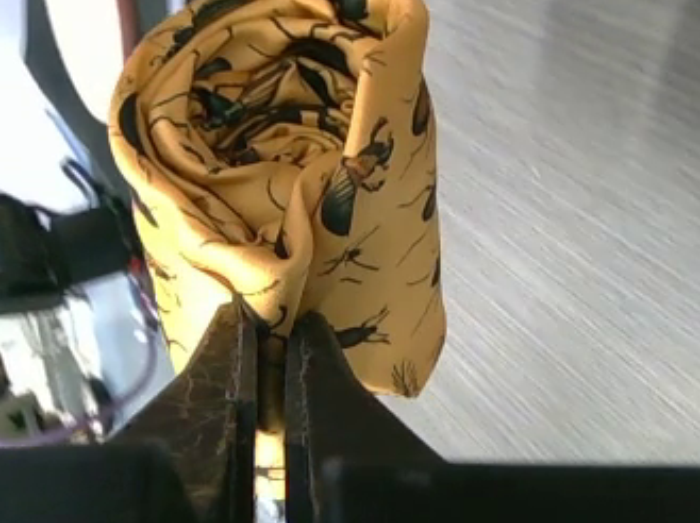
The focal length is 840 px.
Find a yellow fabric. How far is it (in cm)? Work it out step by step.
Pixel: (273, 120)
Opposite edges: (135, 189), (434, 174)
Apparent size = √((434 - 135)² + (189 - 174)²) = 299 px
Actual size ≈ 5.3 cm
Depth = focal length · actual size / apparent size = 840 · 5.3 / 299 = 14.9 cm
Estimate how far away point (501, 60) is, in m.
0.238
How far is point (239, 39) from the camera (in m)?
0.159
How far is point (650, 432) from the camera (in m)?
0.225
